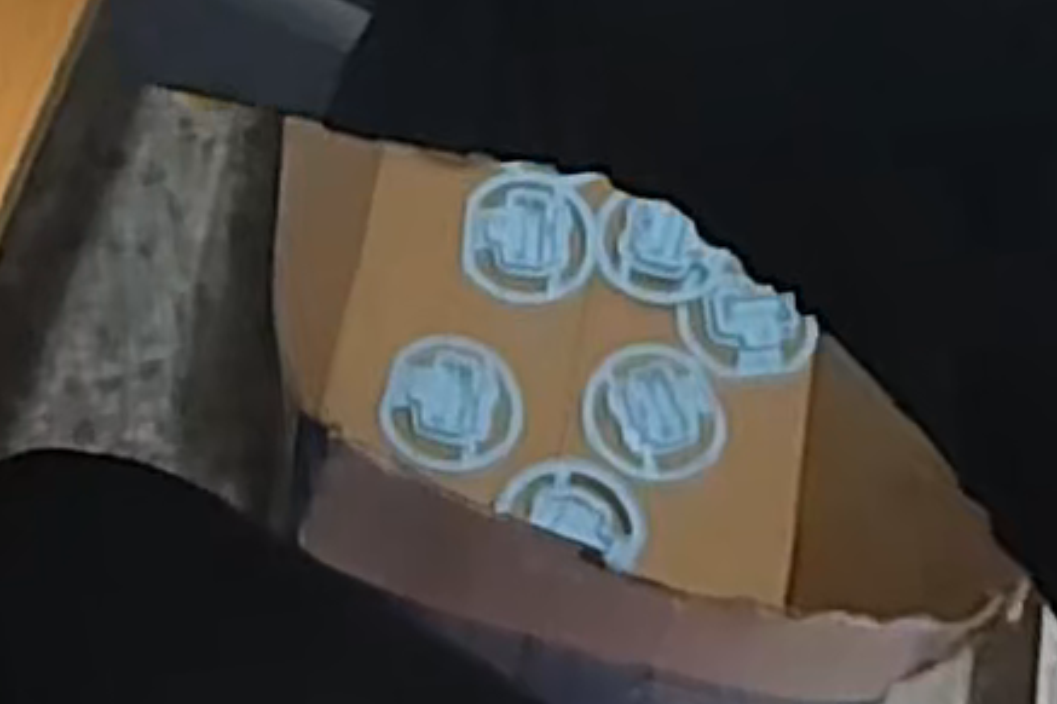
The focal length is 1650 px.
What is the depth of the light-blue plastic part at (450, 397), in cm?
116.6
